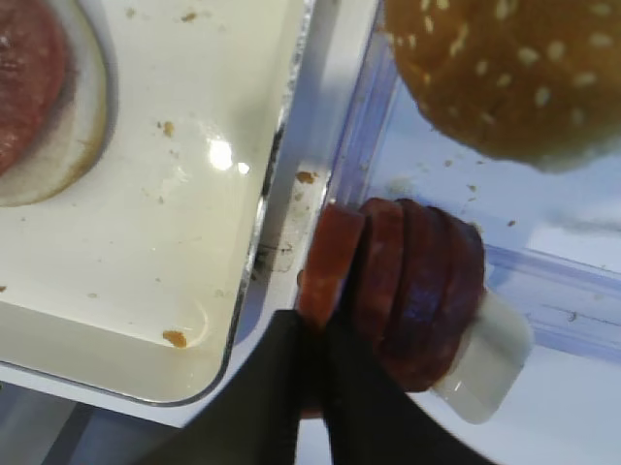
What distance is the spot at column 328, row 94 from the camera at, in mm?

~168 mm

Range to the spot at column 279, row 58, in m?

~0.162 m

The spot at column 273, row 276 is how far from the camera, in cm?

~19.7 cm

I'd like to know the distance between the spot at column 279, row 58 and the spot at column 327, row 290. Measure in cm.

~8.8 cm

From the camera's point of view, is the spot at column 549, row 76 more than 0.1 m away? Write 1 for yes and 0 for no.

0

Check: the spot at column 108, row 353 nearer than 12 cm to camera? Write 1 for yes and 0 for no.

0

